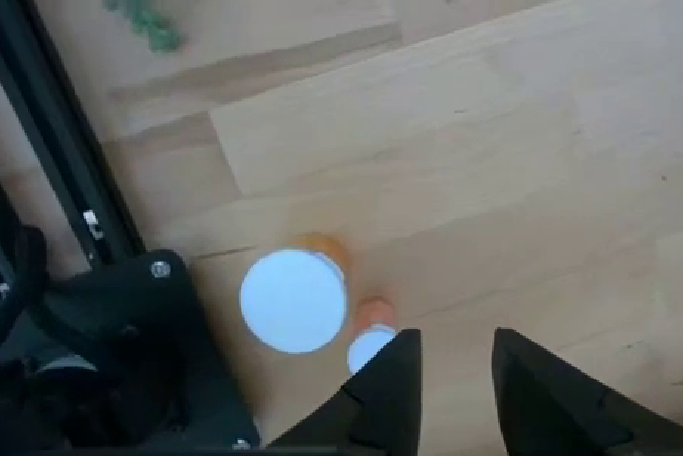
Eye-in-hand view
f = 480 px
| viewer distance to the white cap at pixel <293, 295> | 20.3 centimeters. |
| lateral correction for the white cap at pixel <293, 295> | Left. |
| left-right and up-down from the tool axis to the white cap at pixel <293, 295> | 6.0 centimeters left, 2.4 centimeters down. |
